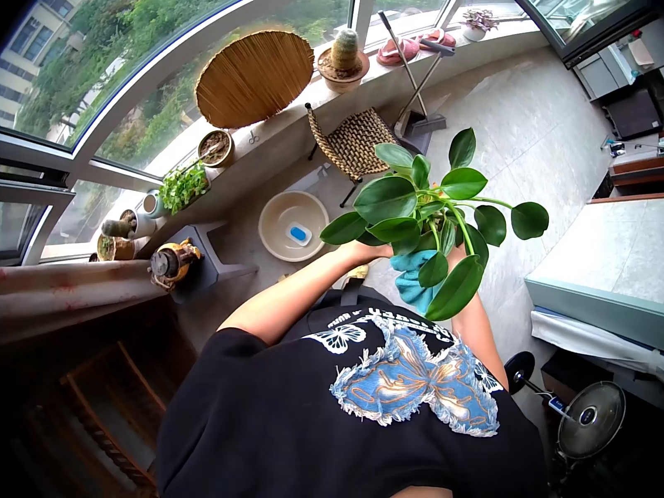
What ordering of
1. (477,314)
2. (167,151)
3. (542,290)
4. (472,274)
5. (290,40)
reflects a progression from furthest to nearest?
(542,290) → (167,151) → (290,40) → (477,314) → (472,274)

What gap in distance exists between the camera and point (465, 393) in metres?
0.205

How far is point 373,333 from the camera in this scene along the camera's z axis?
257 millimetres

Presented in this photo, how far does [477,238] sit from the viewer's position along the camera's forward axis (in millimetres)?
331

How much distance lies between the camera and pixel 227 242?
1.546 m

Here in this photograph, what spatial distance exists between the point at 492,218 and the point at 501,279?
1.435m

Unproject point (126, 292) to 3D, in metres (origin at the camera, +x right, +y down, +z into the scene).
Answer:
(-0.941, 0.198, 0.869)

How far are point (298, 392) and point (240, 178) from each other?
1.096 m

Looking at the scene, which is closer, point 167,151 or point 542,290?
point 167,151

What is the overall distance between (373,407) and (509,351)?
1.956 m

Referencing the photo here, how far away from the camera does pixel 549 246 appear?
1.476m

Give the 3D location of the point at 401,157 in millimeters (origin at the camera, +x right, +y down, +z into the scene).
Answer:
(107, -142, 369)

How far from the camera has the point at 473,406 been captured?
7.55 inches

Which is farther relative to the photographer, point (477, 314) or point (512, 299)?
point (512, 299)

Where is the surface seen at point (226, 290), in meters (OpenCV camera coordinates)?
(-0.661, 0.258, 1.494)

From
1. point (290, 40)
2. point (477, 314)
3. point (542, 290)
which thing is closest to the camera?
point (477, 314)

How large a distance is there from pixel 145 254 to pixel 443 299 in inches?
48.70

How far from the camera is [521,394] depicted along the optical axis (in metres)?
1.500

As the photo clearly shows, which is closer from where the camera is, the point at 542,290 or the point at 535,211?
the point at 535,211

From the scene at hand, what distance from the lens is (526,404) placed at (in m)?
1.544

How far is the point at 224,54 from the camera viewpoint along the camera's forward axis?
545mm

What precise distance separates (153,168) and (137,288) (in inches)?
21.08

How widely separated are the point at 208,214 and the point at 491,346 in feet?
4.105
